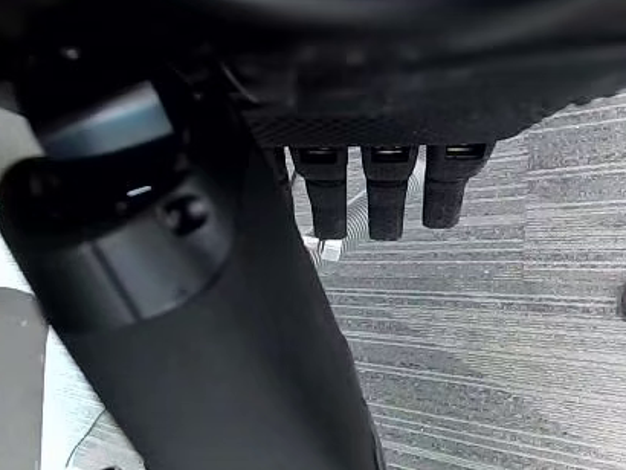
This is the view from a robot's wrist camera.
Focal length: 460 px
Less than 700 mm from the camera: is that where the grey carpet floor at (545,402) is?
yes

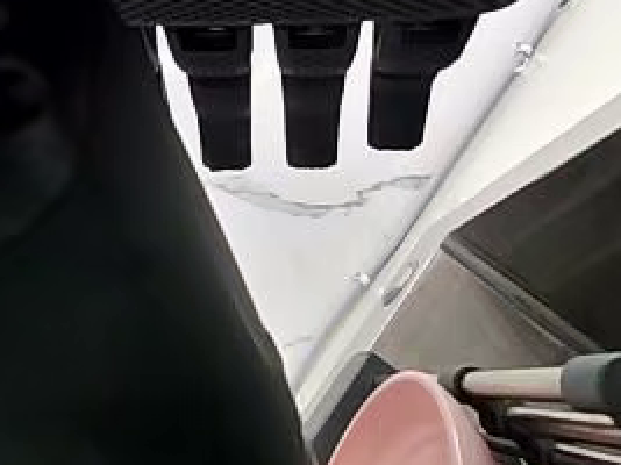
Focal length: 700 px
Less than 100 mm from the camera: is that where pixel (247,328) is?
yes

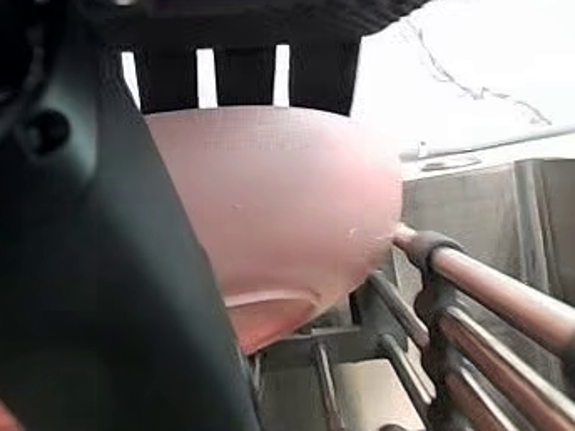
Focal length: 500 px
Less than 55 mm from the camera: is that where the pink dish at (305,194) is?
no

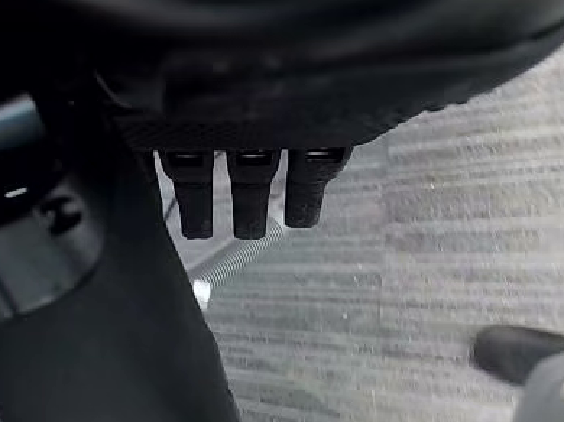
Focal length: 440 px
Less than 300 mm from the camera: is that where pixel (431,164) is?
no

